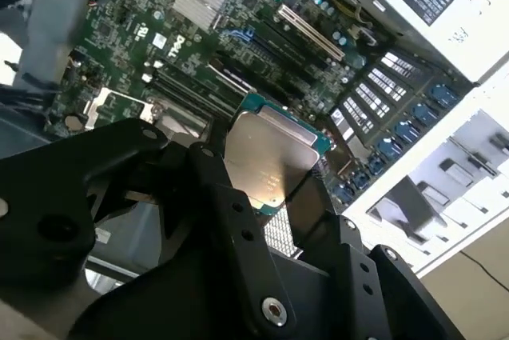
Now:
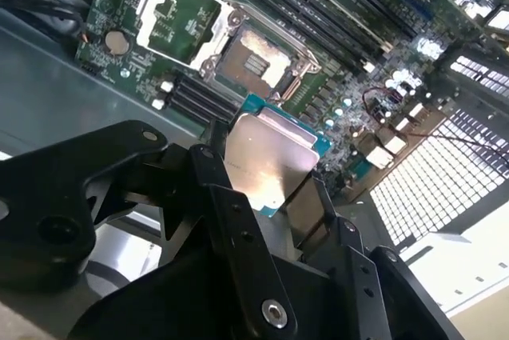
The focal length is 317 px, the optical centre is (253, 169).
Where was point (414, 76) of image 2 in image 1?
hidden
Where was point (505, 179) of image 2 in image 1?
hidden
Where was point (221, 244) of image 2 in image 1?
on the gripper
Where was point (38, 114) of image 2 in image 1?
hidden
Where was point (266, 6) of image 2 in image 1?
[178, 101]
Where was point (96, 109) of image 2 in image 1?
hidden
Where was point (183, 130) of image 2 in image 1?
hidden
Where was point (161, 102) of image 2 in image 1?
hidden
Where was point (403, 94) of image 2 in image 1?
hidden
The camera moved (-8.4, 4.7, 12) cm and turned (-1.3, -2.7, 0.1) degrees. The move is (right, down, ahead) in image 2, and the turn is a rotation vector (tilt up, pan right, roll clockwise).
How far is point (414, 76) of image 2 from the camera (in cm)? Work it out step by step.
Match in image 1: hidden, so can't triangulate
Estimated depth ≈ 29.6 cm
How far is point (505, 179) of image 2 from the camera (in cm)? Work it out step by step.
Match in image 1: hidden, so can't triangulate
Estimated depth ≈ 20.3 cm
